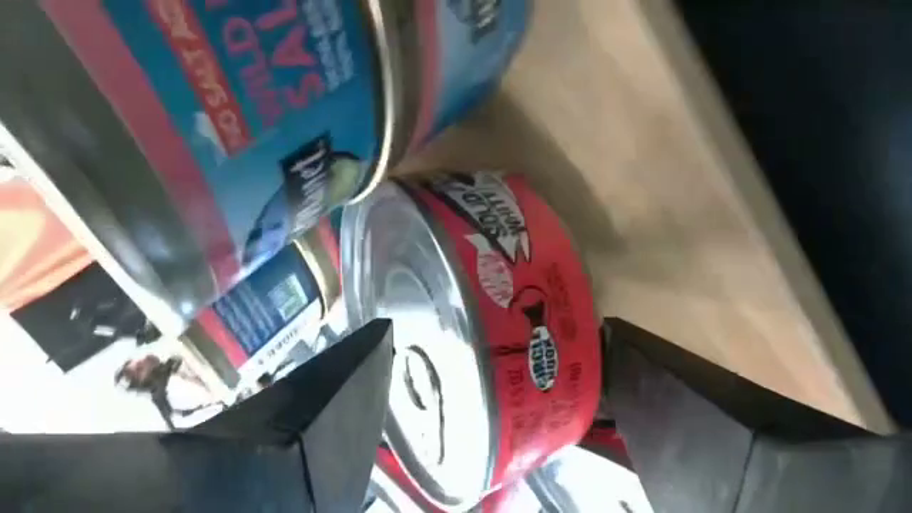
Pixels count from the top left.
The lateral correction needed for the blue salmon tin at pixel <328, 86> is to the left.
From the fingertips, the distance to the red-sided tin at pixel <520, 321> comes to 16 mm.
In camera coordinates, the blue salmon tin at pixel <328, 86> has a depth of 64 mm.
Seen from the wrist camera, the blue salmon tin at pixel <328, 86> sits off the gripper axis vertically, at 56 mm up.
